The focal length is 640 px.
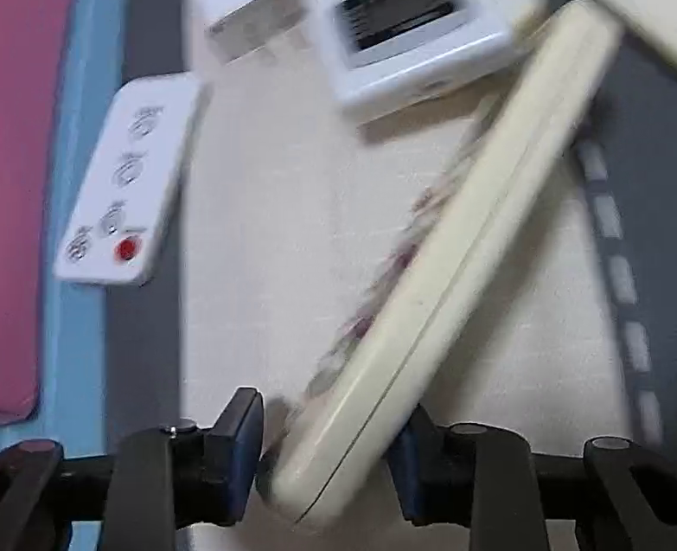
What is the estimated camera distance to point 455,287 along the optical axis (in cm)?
12.3

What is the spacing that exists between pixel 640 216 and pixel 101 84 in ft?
0.71

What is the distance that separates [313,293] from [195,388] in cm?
4.8

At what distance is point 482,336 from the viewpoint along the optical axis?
0.527 ft

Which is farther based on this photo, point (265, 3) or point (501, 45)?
point (265, 3)

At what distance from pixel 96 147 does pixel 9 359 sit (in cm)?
9.1

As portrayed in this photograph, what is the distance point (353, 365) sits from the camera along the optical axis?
0.401 feet

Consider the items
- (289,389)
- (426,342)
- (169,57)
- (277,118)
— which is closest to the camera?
(426,342)

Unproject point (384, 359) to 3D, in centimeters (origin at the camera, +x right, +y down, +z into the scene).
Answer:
(0.9, 1.6, 12.1)

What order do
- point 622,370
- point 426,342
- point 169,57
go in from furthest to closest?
point 169,57 > point 622,370 > point 426,342

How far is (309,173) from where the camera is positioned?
0.20m

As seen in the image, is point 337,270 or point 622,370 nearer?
point 622,370

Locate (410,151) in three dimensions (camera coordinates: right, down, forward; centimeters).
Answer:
(2.2, -3.7, 18.9)

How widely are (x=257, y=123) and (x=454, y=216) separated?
4.15 inches

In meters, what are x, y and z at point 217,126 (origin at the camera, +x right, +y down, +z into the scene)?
(-0.042, -0.052, 0.219)

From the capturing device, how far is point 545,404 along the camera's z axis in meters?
0.15

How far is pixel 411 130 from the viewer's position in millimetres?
191

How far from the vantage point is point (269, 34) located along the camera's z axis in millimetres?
223

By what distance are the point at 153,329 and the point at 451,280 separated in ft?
0.39

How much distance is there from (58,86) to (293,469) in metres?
0.23

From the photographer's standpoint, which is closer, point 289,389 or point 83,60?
point 289,389

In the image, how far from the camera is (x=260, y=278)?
0.19 metres

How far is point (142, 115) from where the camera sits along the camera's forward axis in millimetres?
227
